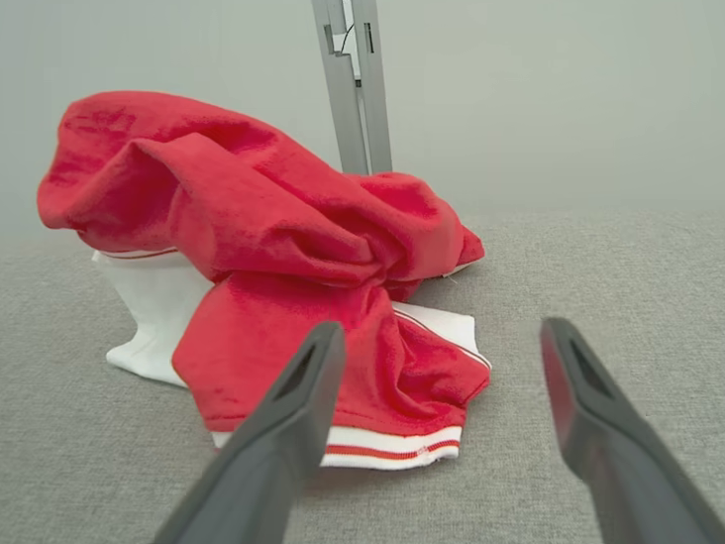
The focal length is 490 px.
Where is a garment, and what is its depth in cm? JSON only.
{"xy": [285, 257], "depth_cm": 20.3}
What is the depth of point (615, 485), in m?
0.073
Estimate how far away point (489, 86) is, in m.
0.649
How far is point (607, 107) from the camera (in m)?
0.651
